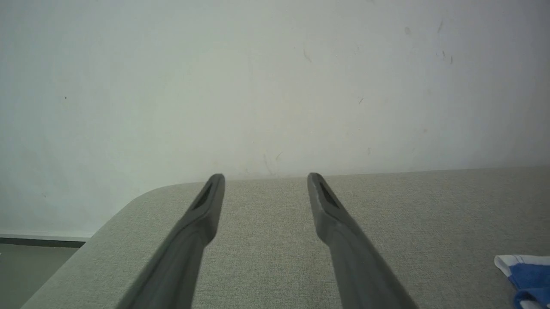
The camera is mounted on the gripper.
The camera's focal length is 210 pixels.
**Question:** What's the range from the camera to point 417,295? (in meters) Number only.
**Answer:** 0.186

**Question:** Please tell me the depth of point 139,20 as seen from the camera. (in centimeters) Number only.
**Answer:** 42.9

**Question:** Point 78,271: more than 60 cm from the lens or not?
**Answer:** No.

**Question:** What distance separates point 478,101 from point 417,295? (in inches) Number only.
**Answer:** 18.6

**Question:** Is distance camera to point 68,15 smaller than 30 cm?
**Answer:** No.

